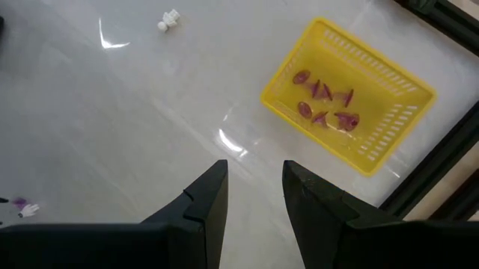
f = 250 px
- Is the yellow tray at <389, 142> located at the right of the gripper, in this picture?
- yes
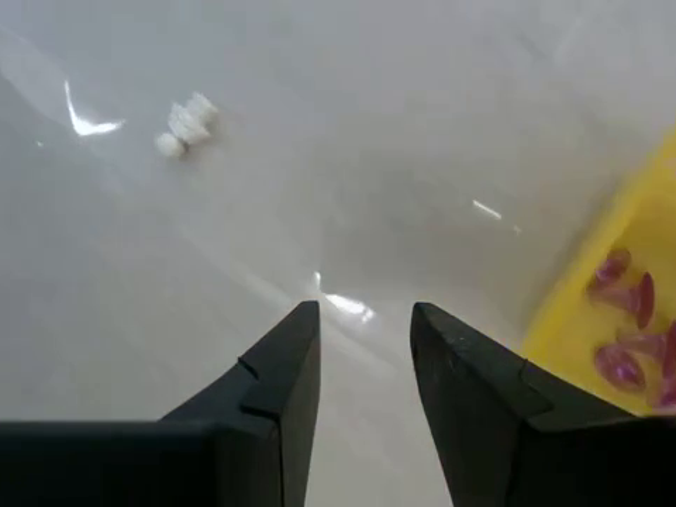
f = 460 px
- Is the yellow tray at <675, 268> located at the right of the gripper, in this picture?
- yes
